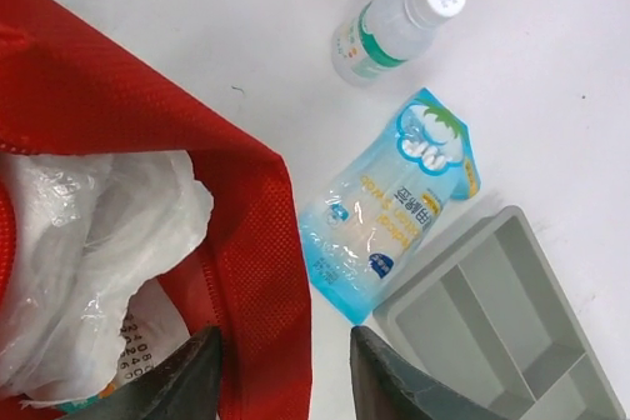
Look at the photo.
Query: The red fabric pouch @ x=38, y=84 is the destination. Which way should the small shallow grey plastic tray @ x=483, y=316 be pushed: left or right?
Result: Left
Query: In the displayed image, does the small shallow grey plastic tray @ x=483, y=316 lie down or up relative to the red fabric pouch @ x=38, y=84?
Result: Down
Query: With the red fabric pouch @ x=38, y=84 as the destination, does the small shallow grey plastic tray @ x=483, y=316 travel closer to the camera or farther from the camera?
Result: Closer
